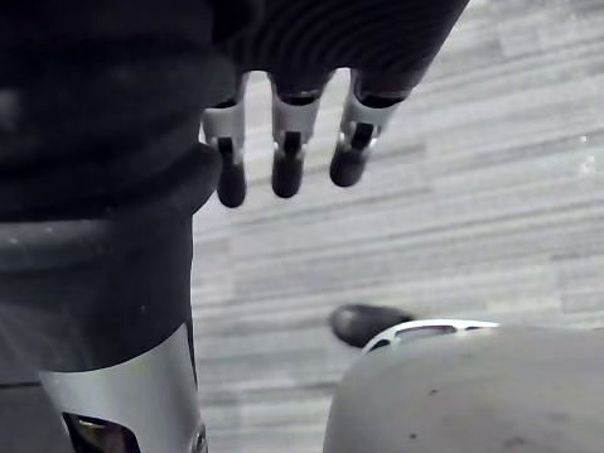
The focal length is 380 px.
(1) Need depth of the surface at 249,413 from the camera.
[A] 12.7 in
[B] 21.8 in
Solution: B
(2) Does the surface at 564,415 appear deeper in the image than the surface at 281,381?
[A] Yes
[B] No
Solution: B
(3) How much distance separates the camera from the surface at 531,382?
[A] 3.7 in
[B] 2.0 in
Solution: A
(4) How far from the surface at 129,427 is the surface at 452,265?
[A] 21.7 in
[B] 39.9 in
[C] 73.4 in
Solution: A
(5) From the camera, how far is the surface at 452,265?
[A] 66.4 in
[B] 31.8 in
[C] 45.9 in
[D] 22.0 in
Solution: D
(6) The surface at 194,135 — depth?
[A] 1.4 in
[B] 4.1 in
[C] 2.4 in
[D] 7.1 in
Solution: C
